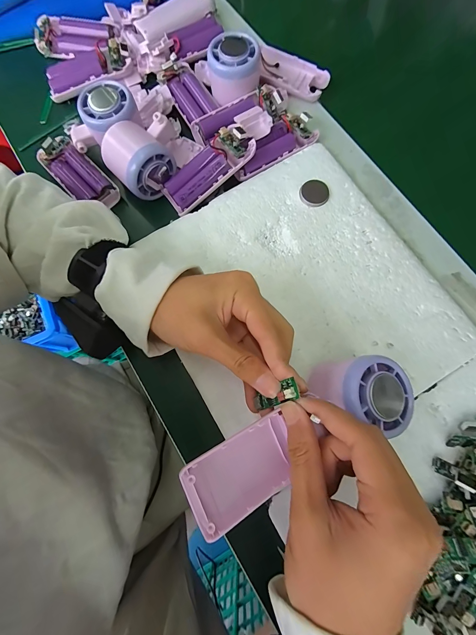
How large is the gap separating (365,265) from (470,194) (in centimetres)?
69.1

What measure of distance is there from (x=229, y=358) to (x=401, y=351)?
169mm

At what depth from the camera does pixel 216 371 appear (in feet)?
0.820

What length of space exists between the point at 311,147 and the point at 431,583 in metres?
0.400

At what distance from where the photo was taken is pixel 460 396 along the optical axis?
243mm

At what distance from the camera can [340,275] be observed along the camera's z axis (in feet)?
0.886

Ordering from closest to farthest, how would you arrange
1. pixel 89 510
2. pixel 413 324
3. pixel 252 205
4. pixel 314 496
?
pixel 314 496, pixel 89 510, pixel 413 324, pixel 252 205

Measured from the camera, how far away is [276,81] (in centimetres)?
32.2

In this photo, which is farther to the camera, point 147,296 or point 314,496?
point 147,296

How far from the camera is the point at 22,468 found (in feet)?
0.595

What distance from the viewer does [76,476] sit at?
0.212m

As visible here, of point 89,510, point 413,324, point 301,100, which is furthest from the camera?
point 301,100

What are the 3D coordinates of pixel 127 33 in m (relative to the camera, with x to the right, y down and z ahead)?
(-0.138, -0.354, 0.342)

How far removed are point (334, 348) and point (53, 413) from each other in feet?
0.809

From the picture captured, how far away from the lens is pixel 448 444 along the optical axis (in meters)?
0.230

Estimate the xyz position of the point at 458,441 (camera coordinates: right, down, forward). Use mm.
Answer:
(182, 102, 226)

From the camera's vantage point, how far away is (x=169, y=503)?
0.342m

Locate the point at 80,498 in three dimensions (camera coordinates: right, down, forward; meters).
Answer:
(-0.122, 0.139, 0.211)

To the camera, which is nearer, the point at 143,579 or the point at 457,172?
the point at 143,579

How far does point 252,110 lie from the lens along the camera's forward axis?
11.67 inches

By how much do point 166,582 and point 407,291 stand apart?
15.49 inches

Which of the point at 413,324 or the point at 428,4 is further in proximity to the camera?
the point at 428,4

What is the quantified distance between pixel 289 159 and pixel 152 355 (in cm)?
25.3
